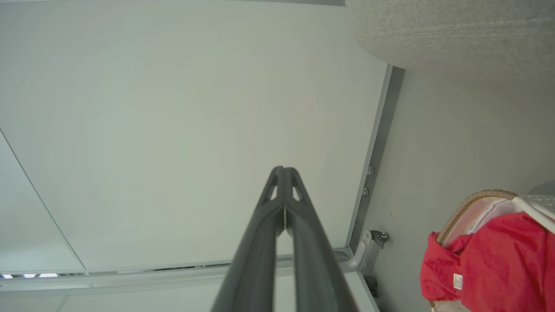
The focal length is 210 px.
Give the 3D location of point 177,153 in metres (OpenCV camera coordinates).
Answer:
(-0.331, -0.064, 0.705)

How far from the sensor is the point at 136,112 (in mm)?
626

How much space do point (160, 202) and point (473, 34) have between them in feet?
2.929

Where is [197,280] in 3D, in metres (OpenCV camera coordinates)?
(-0.343, 0.470, 0.906)

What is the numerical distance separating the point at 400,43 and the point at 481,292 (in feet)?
1.371

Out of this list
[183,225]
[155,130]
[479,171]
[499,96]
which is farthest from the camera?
[183,225]

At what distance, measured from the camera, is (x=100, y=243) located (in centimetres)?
85.3

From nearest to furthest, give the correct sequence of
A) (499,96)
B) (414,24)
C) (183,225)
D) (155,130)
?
(414,24) → (499,96) → (155,130) → (183,225)

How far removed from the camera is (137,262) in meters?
0.932

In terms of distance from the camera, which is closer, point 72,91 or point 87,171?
point 72,91

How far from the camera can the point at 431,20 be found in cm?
17.8

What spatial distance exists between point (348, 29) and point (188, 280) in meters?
1.095

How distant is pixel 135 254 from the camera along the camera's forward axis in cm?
90.6

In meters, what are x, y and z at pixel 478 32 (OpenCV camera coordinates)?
(0.150, -0.103, 0.145)

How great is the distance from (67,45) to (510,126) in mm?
1045

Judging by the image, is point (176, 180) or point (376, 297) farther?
point (376, 297)

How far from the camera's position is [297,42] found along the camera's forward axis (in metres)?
0.591

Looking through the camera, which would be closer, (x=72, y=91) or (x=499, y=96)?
(x=499, y=96)

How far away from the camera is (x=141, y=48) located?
0.551m

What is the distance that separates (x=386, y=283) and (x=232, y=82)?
926 millimetres

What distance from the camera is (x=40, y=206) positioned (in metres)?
0.731

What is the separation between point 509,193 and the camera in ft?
0.930

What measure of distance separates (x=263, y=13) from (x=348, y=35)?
0.243 meters
